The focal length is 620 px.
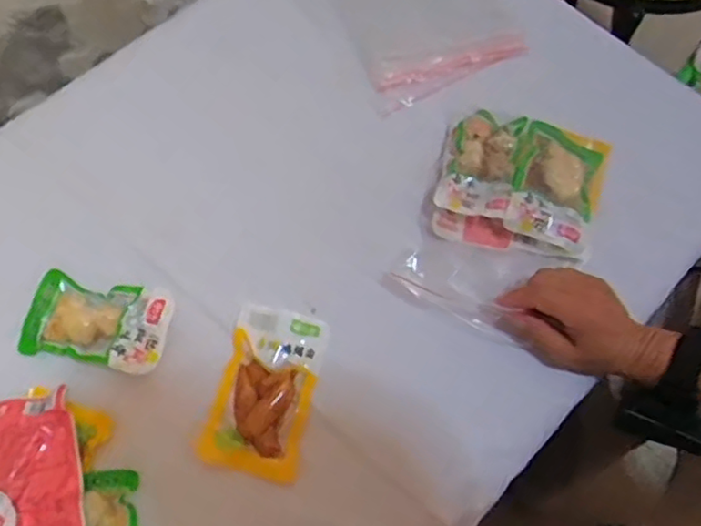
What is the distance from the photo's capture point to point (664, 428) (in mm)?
510

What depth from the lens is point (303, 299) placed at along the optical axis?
0.56m

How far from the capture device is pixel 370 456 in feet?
1.67

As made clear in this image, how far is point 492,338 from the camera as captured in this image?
55.6 cm

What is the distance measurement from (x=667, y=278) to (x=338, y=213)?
1.115ft

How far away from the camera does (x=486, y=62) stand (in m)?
0.68

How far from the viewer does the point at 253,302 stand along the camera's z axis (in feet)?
1.83

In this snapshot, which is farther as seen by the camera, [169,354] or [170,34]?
[170,34]

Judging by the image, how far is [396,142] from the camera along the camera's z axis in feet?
2.07

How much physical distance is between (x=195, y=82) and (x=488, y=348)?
14.87 inches

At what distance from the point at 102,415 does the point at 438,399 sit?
0.28 m

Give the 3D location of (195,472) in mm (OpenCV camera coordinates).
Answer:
(-121, 163, 484)

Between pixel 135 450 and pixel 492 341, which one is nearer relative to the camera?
pixel 135 450

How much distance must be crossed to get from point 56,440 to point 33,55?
53.0 cm

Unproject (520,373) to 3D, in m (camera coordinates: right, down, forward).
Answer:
(0.150, 0.098, 0.549)

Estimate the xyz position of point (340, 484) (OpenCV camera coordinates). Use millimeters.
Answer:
(-8, 176, 496)

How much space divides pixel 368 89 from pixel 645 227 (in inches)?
12.45

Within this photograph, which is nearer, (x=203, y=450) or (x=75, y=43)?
(x=203, y=450)

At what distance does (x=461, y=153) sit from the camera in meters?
0.60

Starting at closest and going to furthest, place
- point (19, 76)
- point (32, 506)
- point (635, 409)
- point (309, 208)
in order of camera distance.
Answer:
point (32, 506), point (635, 409), point (309, 208), point (19, 76)

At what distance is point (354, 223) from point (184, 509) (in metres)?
0.28

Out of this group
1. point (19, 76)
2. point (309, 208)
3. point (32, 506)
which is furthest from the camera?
point (19, 76)

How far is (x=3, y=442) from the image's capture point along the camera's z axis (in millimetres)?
475
